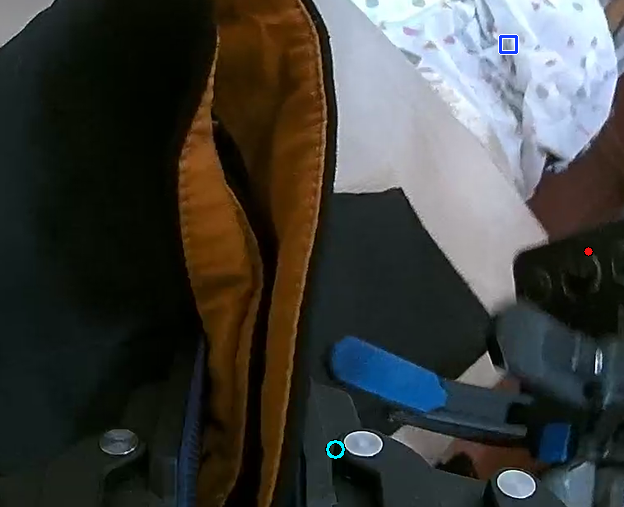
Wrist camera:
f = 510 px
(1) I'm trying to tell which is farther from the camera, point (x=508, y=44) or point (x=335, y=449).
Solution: point (x=508, y=44)
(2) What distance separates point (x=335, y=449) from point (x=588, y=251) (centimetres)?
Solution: 19.6
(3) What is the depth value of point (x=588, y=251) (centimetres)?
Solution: 22.3
